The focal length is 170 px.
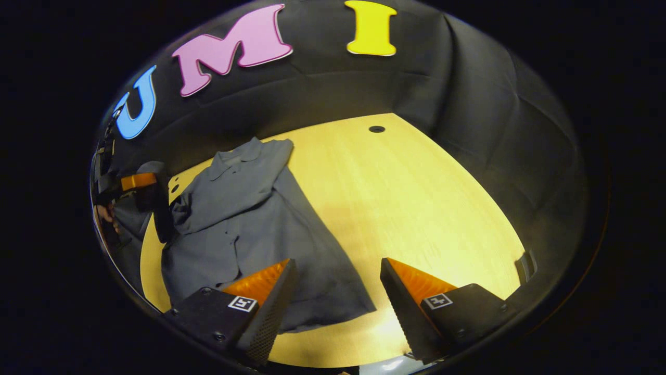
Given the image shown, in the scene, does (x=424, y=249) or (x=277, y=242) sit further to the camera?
(x=277, y=242)

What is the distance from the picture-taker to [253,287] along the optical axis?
0.09 metres

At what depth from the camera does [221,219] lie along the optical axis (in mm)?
302

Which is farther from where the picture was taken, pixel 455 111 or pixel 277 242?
pixel 455 111

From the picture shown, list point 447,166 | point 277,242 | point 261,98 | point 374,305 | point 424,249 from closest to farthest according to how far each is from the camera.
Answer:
1. point 374,305
2. point 424,249
3. point 277,242
4. point 447,166
5. point 261,98

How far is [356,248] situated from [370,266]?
0.130ft

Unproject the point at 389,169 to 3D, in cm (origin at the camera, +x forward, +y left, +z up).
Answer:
(35.6, -12.3, 5.8)

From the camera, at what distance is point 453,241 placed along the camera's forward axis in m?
0.21

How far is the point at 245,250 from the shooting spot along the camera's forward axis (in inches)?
9.60

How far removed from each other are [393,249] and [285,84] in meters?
0.54

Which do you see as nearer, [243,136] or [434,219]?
[434,219]

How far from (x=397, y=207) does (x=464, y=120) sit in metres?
0.51

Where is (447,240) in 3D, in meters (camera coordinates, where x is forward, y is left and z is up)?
(0.215, -0.184, -0.089)

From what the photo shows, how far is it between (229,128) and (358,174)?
1.565 feet

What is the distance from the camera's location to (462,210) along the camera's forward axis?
9.71 inches

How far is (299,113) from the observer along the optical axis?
1.666 feet

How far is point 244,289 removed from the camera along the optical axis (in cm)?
8.0

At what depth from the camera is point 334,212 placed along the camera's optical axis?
0.966ft

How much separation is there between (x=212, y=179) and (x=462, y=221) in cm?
66.5

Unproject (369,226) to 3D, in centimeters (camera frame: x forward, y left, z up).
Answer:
(26.4, -5.8, -6.3)

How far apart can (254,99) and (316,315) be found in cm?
60.2

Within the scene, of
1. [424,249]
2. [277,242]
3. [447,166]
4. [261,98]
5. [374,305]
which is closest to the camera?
[374,305]

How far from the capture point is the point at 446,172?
321 millimetres
